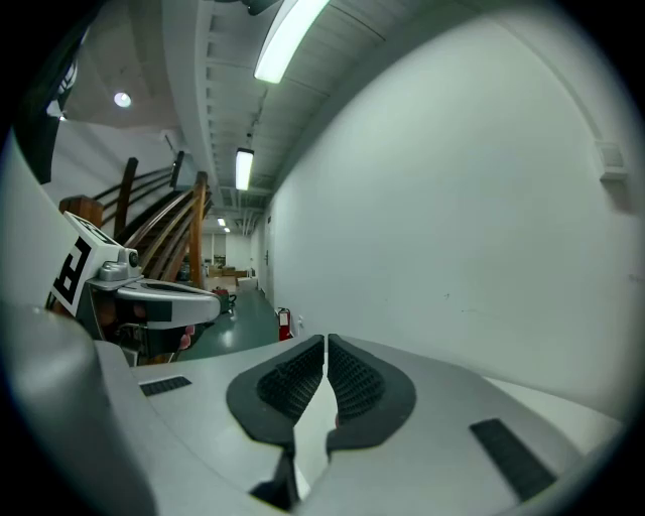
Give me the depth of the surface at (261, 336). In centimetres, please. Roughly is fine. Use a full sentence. From where the picture was taken, the surface at (261, 336) is about 190 cm away.
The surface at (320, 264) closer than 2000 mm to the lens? yes
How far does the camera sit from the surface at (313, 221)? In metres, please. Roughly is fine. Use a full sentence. The distance from the camera to the surface at (313, 221) is 1.25 m.
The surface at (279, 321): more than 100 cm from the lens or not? yes
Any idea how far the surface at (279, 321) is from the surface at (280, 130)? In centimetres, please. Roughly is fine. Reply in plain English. Straight-line distance, the surface at (279, 321) to the surface at (280, 130): 234 cm.
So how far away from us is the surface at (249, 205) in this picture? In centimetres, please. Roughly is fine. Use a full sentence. The estimated depth of the surface at (249, 205) from the camera is 371 cm.
